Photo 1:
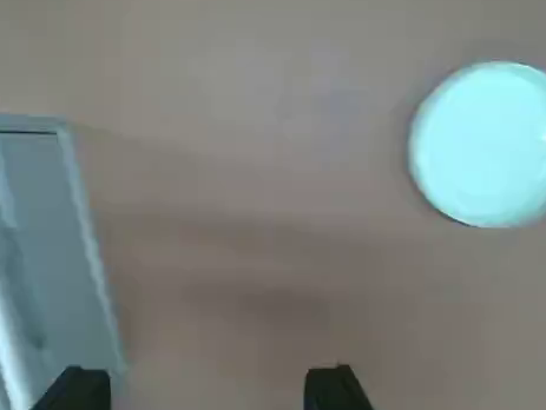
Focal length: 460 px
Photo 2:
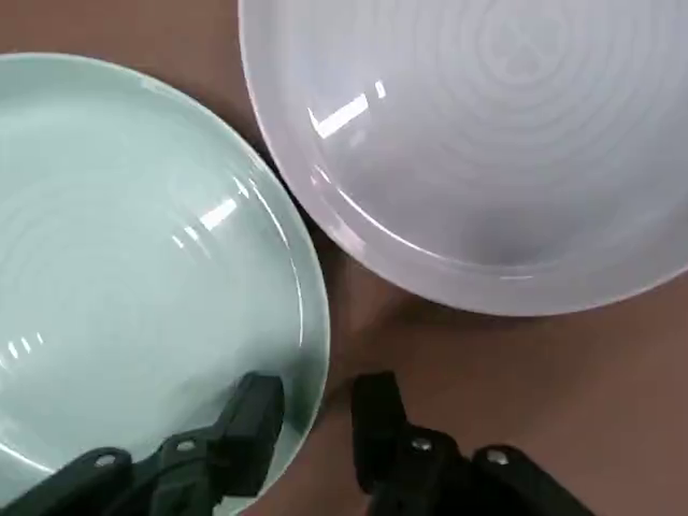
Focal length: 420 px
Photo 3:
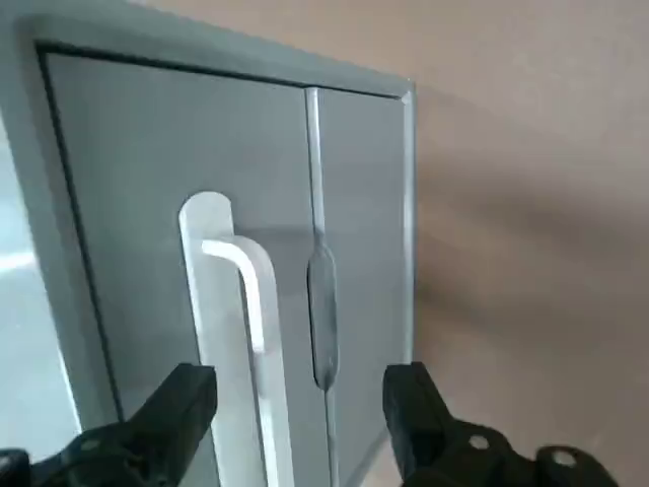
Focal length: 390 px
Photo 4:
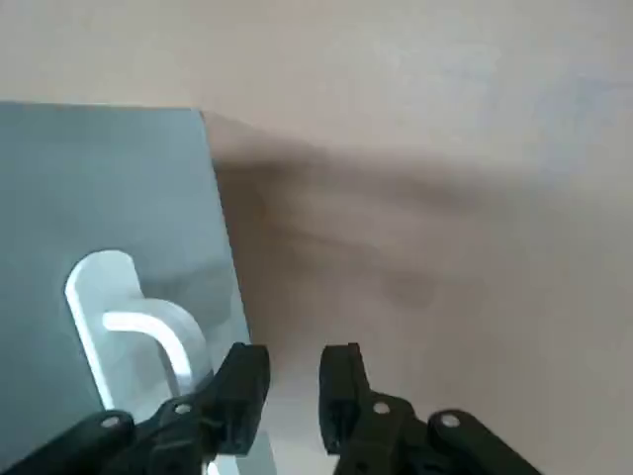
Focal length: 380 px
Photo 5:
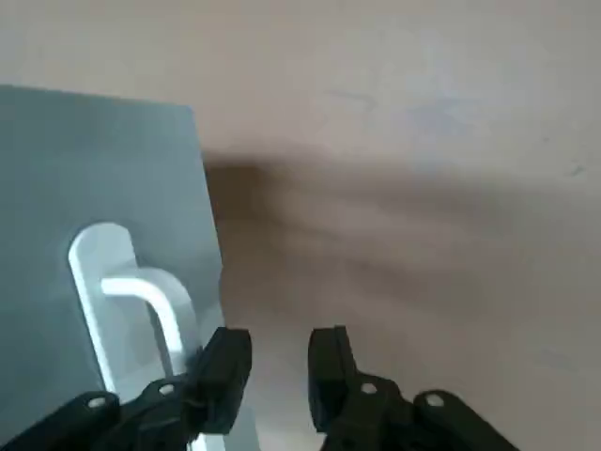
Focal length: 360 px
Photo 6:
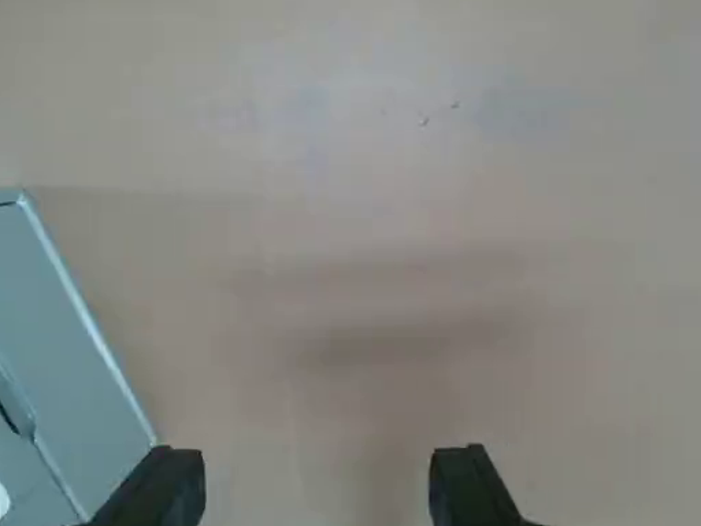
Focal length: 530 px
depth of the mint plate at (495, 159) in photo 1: 0.563 m
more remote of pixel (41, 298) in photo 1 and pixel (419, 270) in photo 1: pixel (419, 270) in photo 1
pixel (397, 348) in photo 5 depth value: 0.390 m
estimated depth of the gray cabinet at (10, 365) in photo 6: 0.476 m
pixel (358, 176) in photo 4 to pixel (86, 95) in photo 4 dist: 0.307 m
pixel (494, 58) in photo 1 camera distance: 0.548 m
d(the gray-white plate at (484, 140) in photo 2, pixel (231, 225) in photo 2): 0.098 m
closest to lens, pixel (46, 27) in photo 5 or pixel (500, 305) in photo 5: pixel (500, 305) in photo 5
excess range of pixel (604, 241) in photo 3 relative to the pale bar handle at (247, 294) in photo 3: 0.139 m
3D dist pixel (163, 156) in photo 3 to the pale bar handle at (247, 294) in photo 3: 0.068 m
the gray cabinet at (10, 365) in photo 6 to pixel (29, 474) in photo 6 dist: 0.100 m
